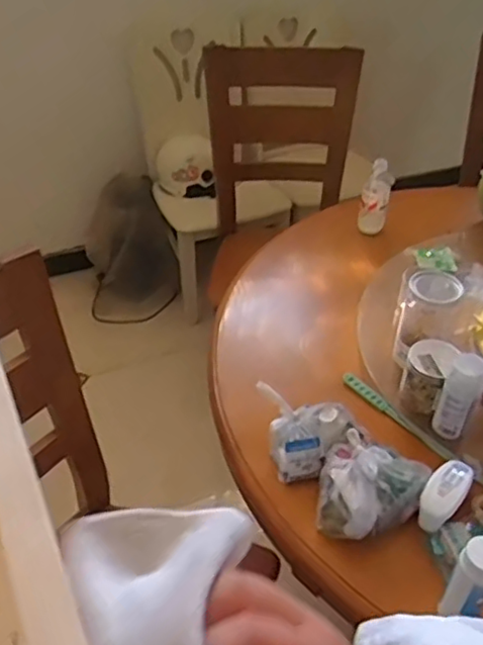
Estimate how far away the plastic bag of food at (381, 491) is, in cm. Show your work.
Opposite edges: (385, 446), (338, 539)
Physical size ~ 14.3 cm
Size in the image = sqrt((385 - 338)**2 + (539 - 446)**2) = 104 px
Focal length ~ 640 px
Depth = focal length * physical size / size in the image = 640 * 14.3 / 104 = 88.0 cm
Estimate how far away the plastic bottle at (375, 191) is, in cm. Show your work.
Opposite edges: (383, 158), (367, 235)
Physical size ~ 17.5 cm
Size in the image = sqrt((383 - 367)**2 + (235 - 158)**2) = 79 px
Depth = focal length * physical size / size in the image = 640 * 17.5 / 79 = 141.8 cm
